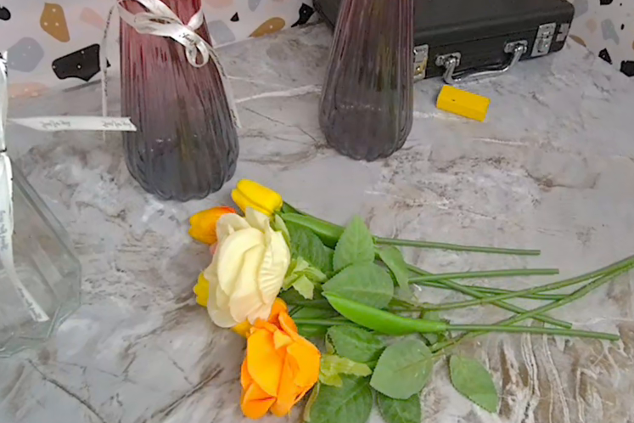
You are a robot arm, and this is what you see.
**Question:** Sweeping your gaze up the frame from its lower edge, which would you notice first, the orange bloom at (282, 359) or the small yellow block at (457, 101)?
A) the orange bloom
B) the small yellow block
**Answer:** A) the orange bloom

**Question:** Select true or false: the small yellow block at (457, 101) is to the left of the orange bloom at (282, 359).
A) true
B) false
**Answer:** B) false

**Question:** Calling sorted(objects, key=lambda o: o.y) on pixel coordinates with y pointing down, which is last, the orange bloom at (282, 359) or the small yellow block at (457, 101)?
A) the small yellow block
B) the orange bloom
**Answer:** B) the orange bloom

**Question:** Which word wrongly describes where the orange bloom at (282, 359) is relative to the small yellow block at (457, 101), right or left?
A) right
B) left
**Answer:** A) right

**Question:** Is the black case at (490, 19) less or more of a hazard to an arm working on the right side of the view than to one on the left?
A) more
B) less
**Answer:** A) more

